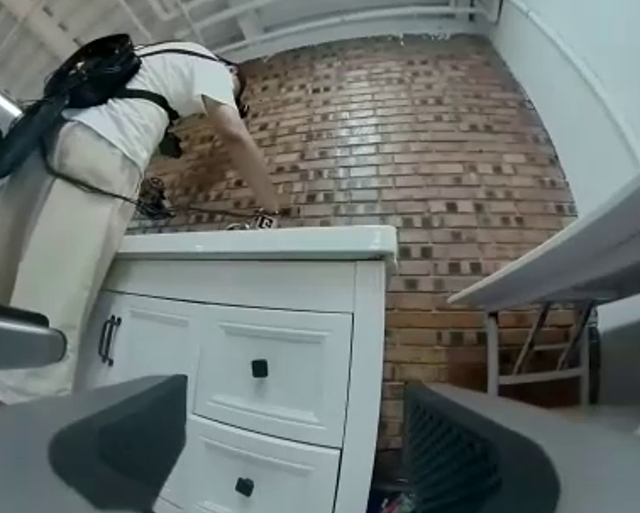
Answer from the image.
Camera-to-surface at <268, 483> range, in m? The depth of the surface at <268, 483> is 0.338 metres.
checking depth order, the surface at <204, 303> or the surface at <368, 386> nearer the camera? Between the surface at <368, 386> and the surface at <204, 303>, the nearer to the camera turns out to be the surface at <368, 386>.
What's the z-distance of the surface at <334, 407> from the camera, in m? The estimated depth of the surface at <334, 407> from the camera is 0.372 metres.
From the surface at <325, 363>, how far is the surface at <268, 483>, in m? The surface at <325, 363> and the surface at <268, 483> sit about 0.234 metres from each other.
Could you estimate how far the surface at <93, 314> is from the camera, in m? Along the camera's viewing axis, the surface at <93, 314> is 0.544 metres out.
I want to know how far the surface at <93, 314> is from the surface at <334, 407>. (Unit: m) Measured in 3D, the distance from the surface at <93, 314> to the surface at <334, 407> is 0.679 metres.
How far back from the lens is the surface at <298, 290>, in m? The camera sees the surface at <298, 290> at a depth of 0.453 metres.
